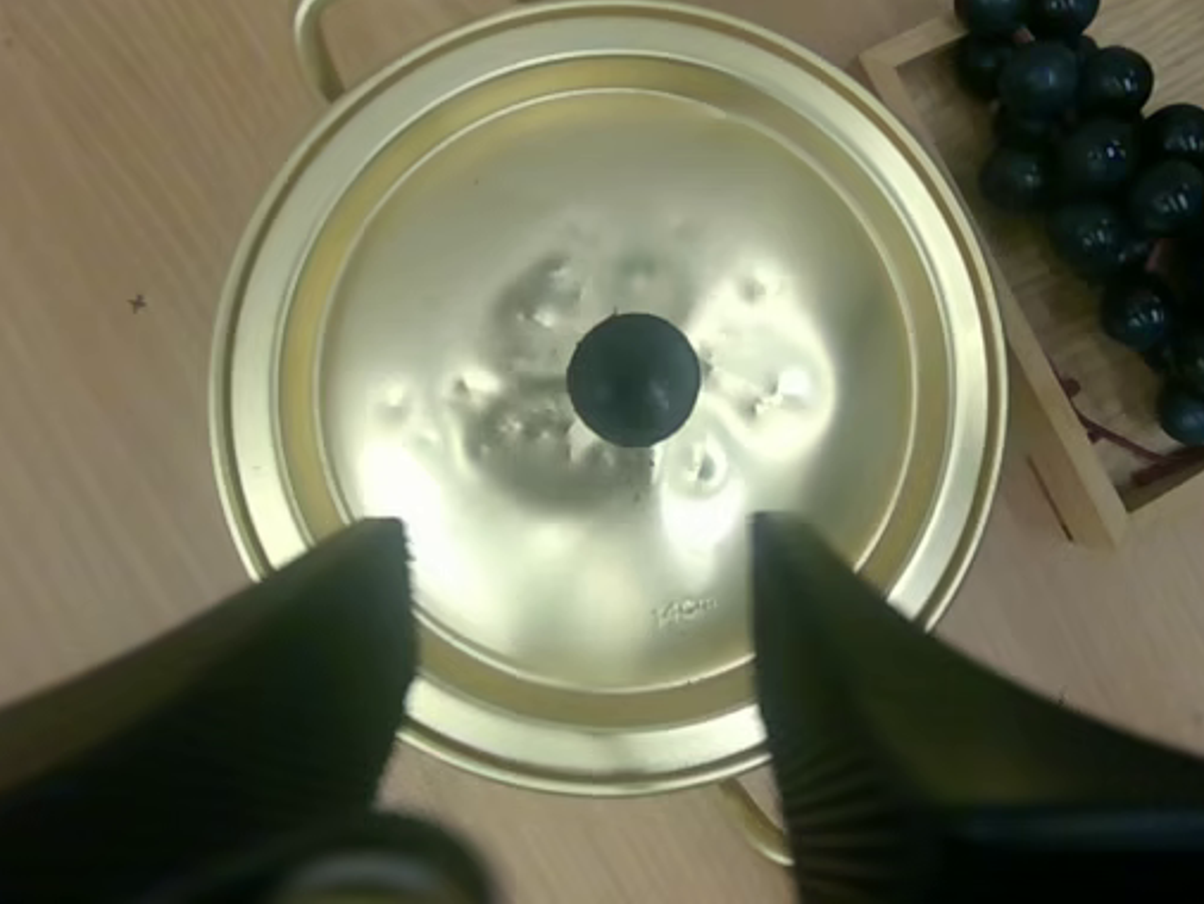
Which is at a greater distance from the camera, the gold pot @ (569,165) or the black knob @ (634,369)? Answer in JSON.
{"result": "gold pot"}
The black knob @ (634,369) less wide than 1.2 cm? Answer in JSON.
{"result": false}
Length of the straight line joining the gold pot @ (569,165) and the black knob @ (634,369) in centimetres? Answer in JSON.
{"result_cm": 5.8}
